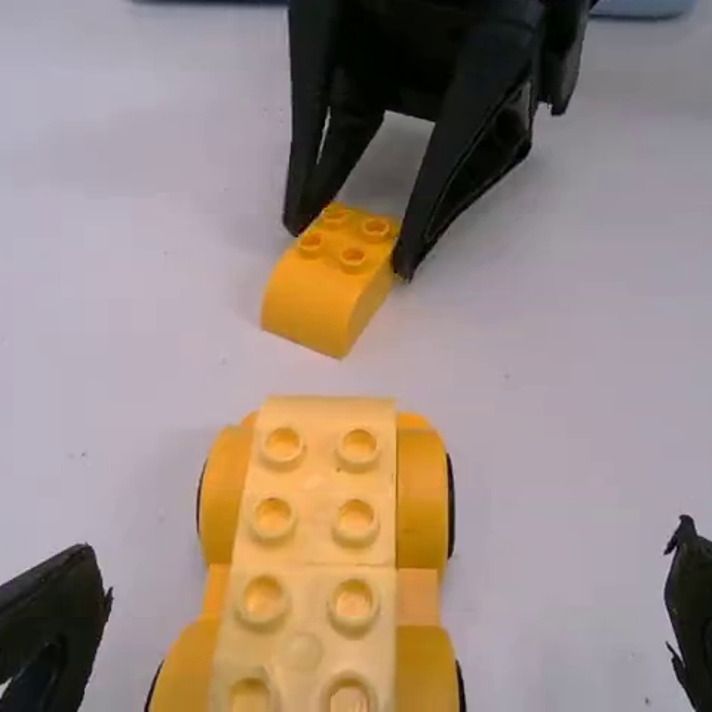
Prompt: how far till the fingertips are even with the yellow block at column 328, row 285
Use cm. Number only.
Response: 10.8

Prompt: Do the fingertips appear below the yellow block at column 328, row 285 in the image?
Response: Yes

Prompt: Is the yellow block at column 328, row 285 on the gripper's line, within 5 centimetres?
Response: Yes

